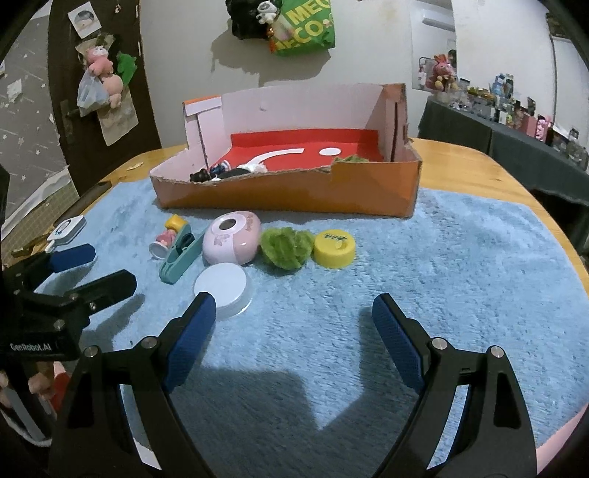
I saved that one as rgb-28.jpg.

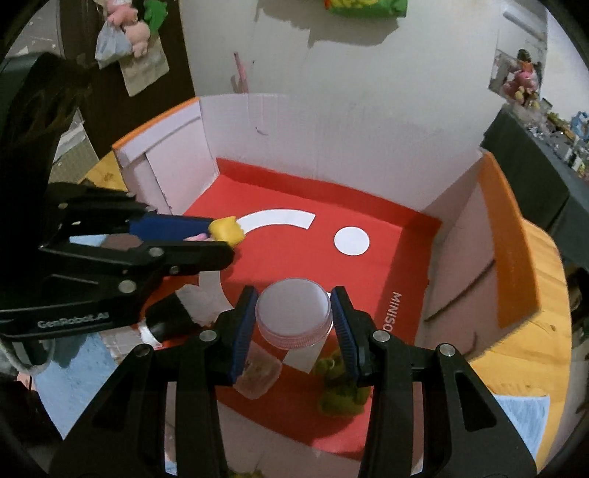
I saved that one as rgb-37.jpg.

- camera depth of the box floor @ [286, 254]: 7.8 inches
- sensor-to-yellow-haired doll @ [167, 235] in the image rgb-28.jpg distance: 7.0 inches
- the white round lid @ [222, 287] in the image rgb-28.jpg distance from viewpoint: 5.2 inches
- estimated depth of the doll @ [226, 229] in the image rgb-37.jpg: 5.4 inches
